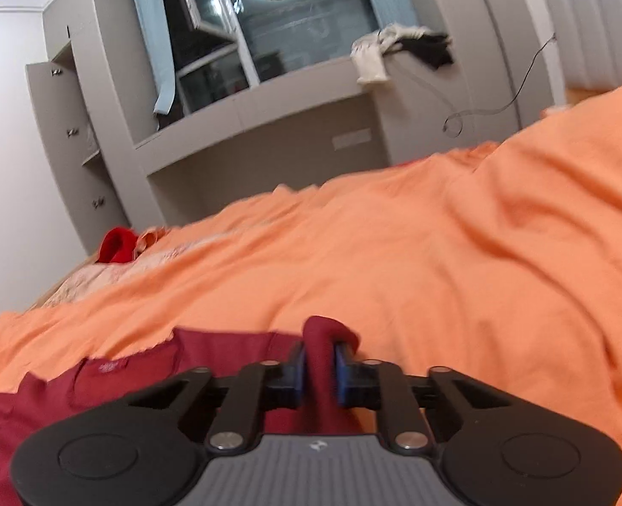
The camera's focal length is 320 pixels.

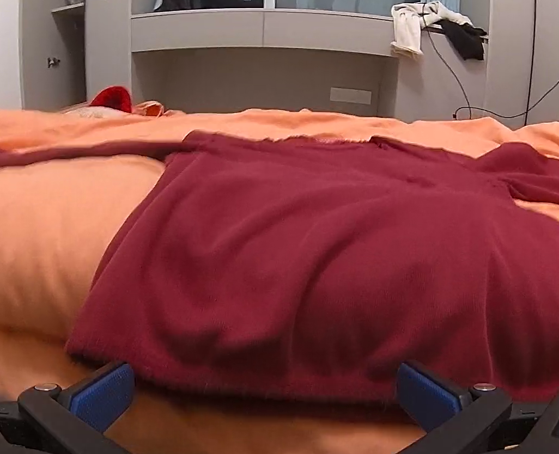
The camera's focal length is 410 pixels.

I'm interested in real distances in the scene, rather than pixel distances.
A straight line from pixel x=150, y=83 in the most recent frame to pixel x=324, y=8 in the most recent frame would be 127.8cm long.
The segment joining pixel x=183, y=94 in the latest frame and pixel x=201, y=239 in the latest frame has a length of 242.9cm.
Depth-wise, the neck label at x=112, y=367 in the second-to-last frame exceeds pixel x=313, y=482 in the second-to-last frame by 21.7cm.
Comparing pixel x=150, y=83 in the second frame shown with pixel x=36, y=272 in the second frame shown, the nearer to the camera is pixel x=36, y=272 in the second frame shown.
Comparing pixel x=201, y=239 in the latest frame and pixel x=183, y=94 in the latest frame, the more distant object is pixel x=183, y=94 in the latest frame.
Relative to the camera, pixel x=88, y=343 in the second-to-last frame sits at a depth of 37.0cm.
